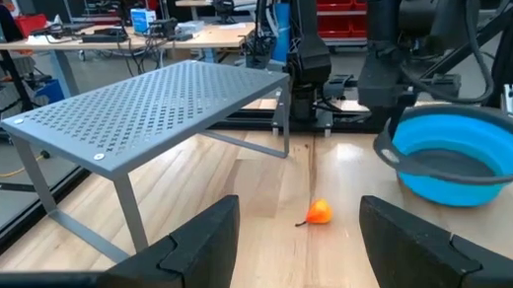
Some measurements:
Before approaching the small orange pear-shaped fruit, how far must I move horizontally and vertically to be lined up in centimeters? right: 5.2 centimetres; down: 16.5 centimetres
How far in front of the tool tip does the small orange pear-shaped fruit sit along the gripper's pointing direction, ignoring sideways offset in centimeters? 27.7 centimetres
